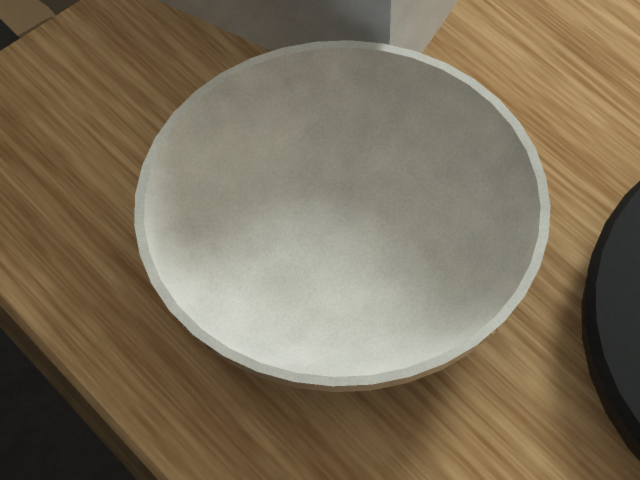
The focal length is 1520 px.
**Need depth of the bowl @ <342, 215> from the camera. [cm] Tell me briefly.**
Approximately 49.8 centimeters.

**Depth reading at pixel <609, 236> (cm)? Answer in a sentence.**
That's 48.0 centimeters.

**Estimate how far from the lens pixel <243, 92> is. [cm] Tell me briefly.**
Around 49.9 centimeters.

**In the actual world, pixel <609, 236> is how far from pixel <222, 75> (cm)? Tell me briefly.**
Just about 13.4 centimeters.

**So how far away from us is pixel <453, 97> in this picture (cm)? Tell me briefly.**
49.5 centimeters.

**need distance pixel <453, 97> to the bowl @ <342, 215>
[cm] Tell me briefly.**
About 5.3 centimeters apart.

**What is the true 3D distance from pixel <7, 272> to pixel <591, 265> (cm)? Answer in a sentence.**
That's roughly 18.7 centimeters.

